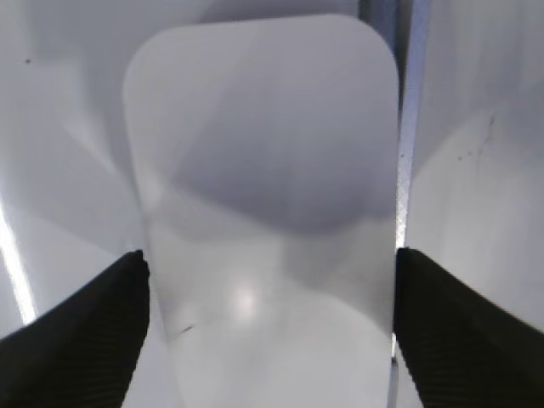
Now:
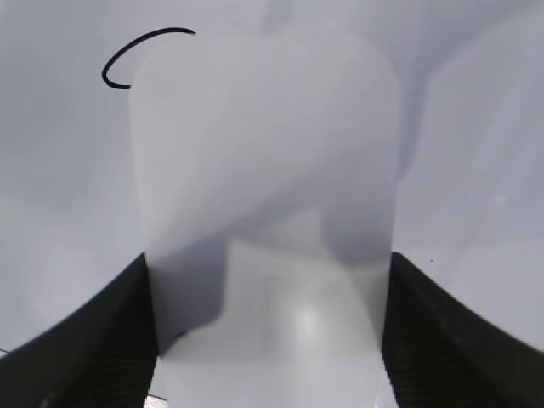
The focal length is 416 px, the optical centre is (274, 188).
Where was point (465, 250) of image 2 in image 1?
[134, 26]
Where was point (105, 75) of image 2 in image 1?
out of view
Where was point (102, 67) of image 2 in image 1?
out of view
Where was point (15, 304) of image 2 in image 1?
out of view
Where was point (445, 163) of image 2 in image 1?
out of view
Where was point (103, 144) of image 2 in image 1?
out of view
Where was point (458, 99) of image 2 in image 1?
out of view
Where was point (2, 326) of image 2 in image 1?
out of view
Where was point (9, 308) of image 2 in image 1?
out of view
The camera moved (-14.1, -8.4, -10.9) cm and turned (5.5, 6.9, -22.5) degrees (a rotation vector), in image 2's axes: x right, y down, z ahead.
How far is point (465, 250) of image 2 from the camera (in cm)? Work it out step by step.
Match in image 1: (134, 26)
Lens distortion: small
Without the rotation = (134, 26) rotated by (-5.5, -6.9, 22.5) degrees = (150, 14)
Shift in x = 150 - 465 = -315 px
Pixels from centre = 150 - 274 = -124 px
Depth = (focal length * move right - pixels from centre * move ahead) / shift = (416 * (-14.1) - (-124) * (-10.9)) / (-315) = (-5865.6 - 1351.6) / (-315) = -7217.2 / (-315) = 22.9 cm
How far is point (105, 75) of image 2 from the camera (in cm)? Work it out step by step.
Match in image 1: out of view, so can't triangulate
Depth by eye: about 19.5 cm
